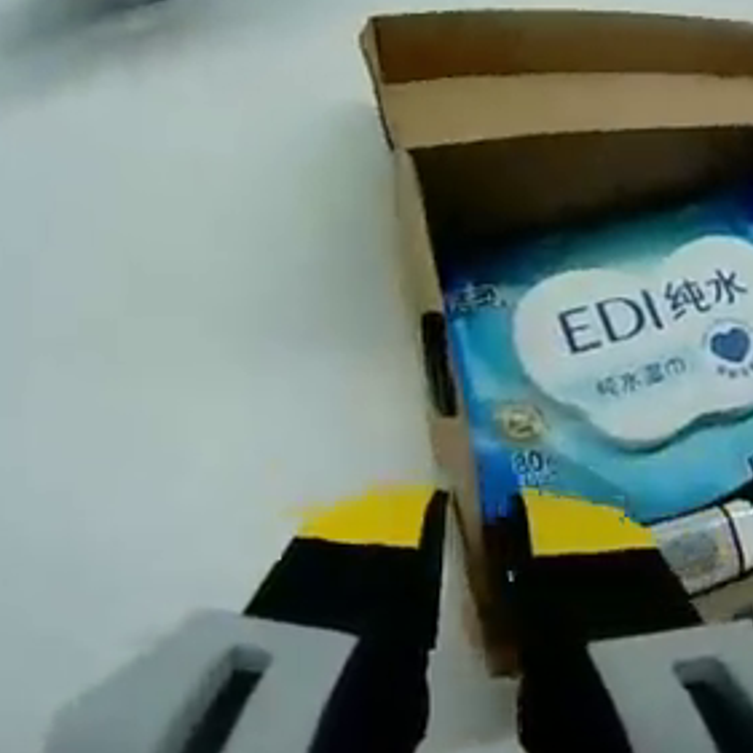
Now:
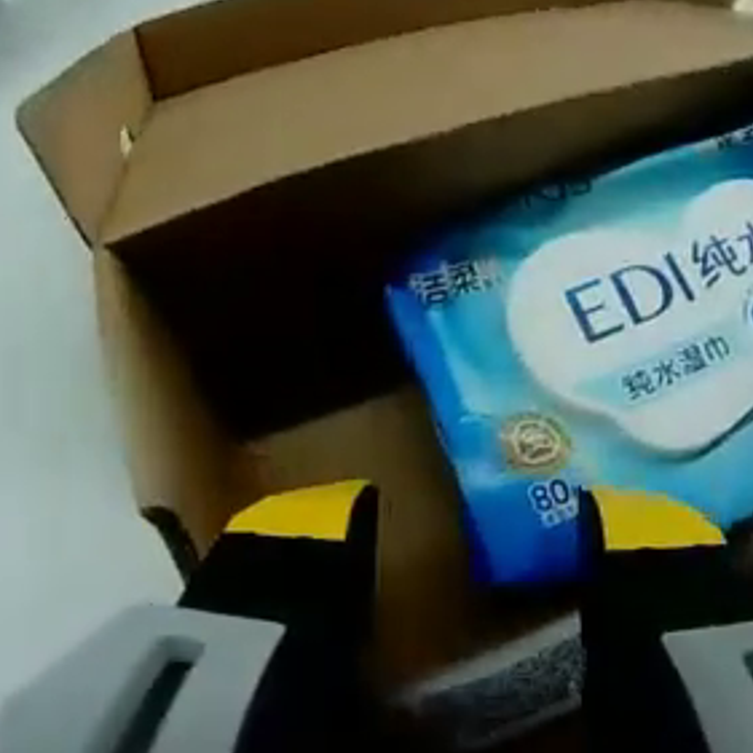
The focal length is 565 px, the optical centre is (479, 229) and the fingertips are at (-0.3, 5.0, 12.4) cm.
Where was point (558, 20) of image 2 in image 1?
[707, 80]
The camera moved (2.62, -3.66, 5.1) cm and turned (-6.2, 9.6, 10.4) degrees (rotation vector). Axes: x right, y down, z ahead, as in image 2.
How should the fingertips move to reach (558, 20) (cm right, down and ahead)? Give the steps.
Same point in image 1: (707, 80)
Lens distortion: too large to triangulate
Depth by eye ~ 26.3 cm
Right of the camera ~ 3.9 cm
Down from the camera ~ -10.3 cm
Offset = (right, down, depth) - fingertips = (3.9, -10.3, 26.3) - (-0.3, 5.0, 12.4) = (4.2, -15.3, 13.9) cm
Would the fingertips close on that exact spot? no
